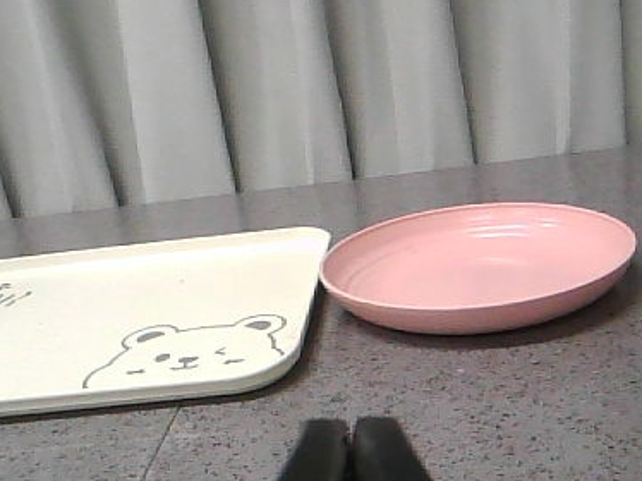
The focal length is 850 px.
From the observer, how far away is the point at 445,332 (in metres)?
0.47

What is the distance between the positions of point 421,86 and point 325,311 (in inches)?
15.65

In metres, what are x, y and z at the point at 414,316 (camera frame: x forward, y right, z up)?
(0.461, 0.051, -0.042)

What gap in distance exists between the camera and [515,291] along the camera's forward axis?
52.0 cm

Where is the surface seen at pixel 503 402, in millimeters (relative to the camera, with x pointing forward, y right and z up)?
(402, 88, -78)

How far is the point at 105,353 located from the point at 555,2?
56.7 centimetres

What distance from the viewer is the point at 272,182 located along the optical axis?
923 millimetres

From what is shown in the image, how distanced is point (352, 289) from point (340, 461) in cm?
45.1

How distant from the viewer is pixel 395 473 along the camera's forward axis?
0.320ft

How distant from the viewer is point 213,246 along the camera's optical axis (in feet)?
2.28

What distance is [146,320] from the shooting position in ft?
1.86

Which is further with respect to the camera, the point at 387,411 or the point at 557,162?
the point at 557,162

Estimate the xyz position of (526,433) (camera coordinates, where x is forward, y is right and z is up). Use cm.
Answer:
(37.3, 9.1, -8.6)

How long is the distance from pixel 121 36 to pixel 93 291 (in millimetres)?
350

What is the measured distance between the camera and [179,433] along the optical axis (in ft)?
1.39

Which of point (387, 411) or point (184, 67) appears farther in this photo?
point (184, 67)

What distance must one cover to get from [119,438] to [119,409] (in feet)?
0.11

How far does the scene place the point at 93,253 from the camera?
2.333 ft

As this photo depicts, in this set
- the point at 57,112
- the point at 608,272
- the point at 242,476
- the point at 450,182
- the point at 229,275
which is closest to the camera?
the point at 242,476

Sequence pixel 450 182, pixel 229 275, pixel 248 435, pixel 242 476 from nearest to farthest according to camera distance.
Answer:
1. pixel 242 476
2. pixel 248 435
3. pixel 229 275
4. pixel 450 182

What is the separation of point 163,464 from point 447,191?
0.48 meters

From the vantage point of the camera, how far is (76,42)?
89.4cm

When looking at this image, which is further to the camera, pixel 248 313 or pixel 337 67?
pixel 337 67
